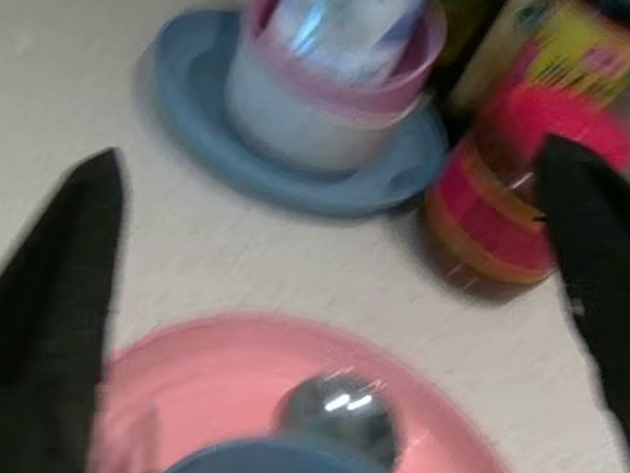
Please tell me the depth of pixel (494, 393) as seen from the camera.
Approximately 38 centimeters.
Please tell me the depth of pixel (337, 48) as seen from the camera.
Approximately 40 centimeters.
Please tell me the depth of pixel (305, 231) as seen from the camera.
Approximately 41 centimeters.
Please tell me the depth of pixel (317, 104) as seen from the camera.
Approximately 40 centimeters.
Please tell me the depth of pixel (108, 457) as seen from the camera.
Approximately 28 centimeters.
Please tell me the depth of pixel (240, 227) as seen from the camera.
Approximately 39 centimeters.
